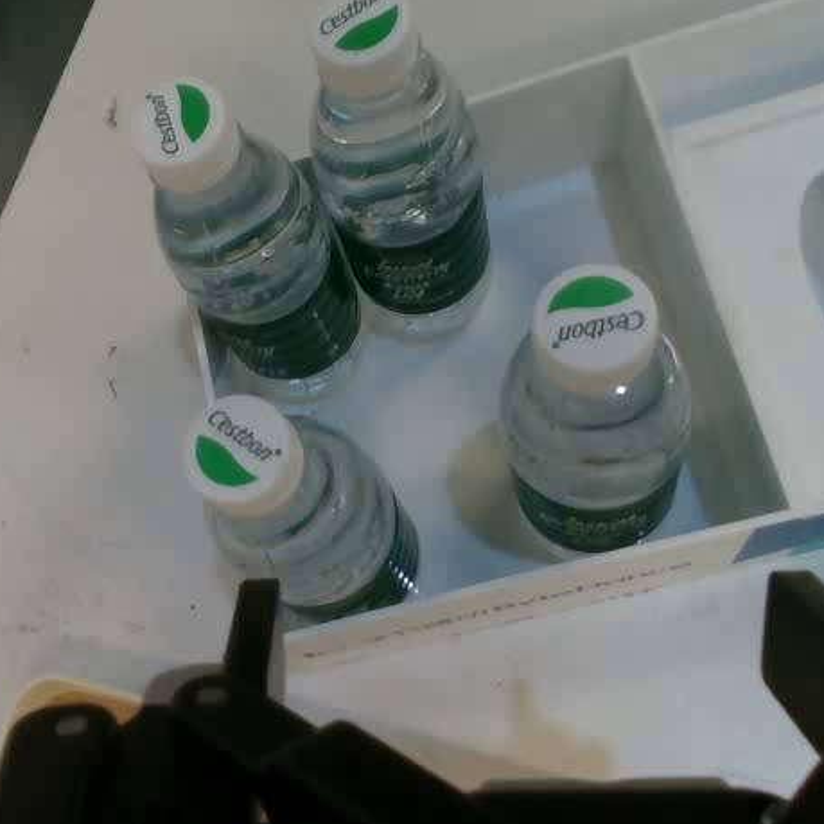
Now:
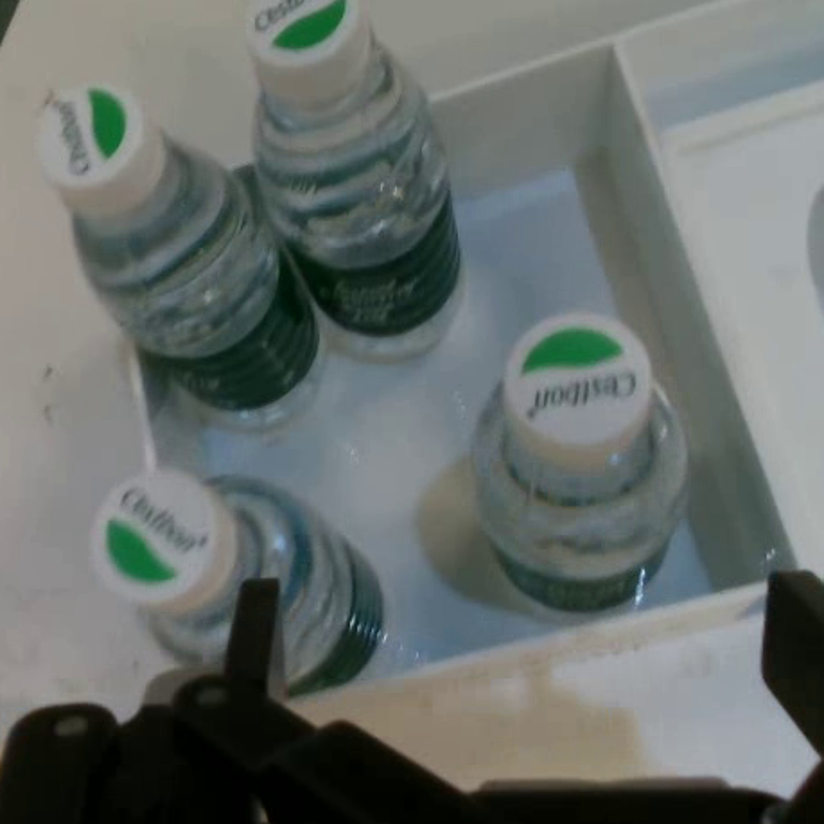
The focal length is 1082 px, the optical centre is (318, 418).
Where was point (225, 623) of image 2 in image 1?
[290, 535]
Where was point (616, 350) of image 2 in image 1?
[627, 294]
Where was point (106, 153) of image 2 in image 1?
[193, 137]
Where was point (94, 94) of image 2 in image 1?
[181, 88]
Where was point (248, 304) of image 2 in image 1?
[304, 276]
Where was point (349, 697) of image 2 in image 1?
[385, 624]
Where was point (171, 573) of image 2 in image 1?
[251, 477]
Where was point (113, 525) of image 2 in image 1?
[202, 438]
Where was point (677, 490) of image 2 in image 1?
[679, 427]
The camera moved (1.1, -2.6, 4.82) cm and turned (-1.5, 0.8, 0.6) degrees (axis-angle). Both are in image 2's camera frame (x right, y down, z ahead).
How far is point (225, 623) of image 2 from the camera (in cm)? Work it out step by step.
In image 1: (290, 535)
Lens distortion: small
With the camera's turn undone = (290, 535) rotated by (1.5, -0.8, -0.6) degrees = (276, 507)
Shift in y = 507 - 623 = -116 px
Pixels from centre = 507 - 418 = 89 px
Depth = (focal length × move down - pixels from centre × move ahead) / shift = (1082 × (-2.6) - 89 × 4.82) / (-116) = (-2813.2 - 428.98) / (-116) = -3242.18 / (-116) = 27.9 cm
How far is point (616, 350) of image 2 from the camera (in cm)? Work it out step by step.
In image 1: (627, 294)
Lens distortion: small
With the camera's turn undone = (627, 294) rotated by (1.5, -0.8, -0.6) degrees = (610, 263)
Shift in y = 263 - 350 = -87 px
Pixels from centre = 263 - 418 = -155 px
Depth = (focal length × move down - pixels from centre × move ahead) / shift = (1082 × (-2.6) - (-155) × 4.82) / (-87) = (-2813.2 - (-747.1)) / (-87) = -2066.1 / (-87) = 23.7 cm
